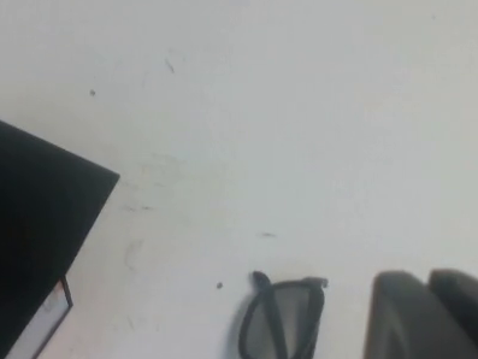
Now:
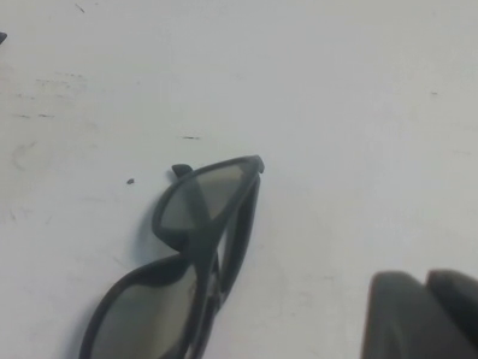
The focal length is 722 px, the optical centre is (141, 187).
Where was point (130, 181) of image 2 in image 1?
[219, 285]
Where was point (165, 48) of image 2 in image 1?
[246, 121]
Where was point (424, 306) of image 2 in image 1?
on the gripper
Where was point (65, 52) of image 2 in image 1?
[160, 129]
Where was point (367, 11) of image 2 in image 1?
[435, 64]
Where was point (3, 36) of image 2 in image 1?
[117, 178]
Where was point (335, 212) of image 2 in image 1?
hidden
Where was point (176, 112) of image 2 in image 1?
[256, 204]
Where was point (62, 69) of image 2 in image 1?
[158, 151]
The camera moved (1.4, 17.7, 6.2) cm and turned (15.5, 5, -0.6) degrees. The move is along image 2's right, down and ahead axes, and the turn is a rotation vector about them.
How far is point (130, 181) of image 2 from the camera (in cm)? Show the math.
Same point in image 1: (219, 285)
Lens distortion: small
Corrected for the turn = (219, 285) rotated by (-15.5, -5, 0.6) degrees = (157, 496)
Shift in y = 496 - 181 = 315 px
Pixels from centre = 496 - 187 = 309 px
Depth = (focal length × move down - pixels from centre × move ahead) / shift = (722 × 17.7 - 309 × 6.2) / 315 = (12779.4 - 1915.8) / 315 = 10863.6 / 315 = 34.5 cm
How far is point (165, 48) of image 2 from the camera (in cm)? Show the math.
Same point in image 1: (246, 121)
Lens distortion: small
Corrected for the turn = (246, 121) rotated by (-15.5, -5, 0.6) degrees = (182, 319)
Shift in y = 319 - 48 = 271 px
Pixels from centre = 319 - 187 = 132 px
Depth = (focal length × move down - pixels from centre × move ahead) / shift = (722 × 17.7 - 132 × 6.2) / 271 = (12779.4 - 818.4) / 271 = 11961 / 271 = 44.1 cm
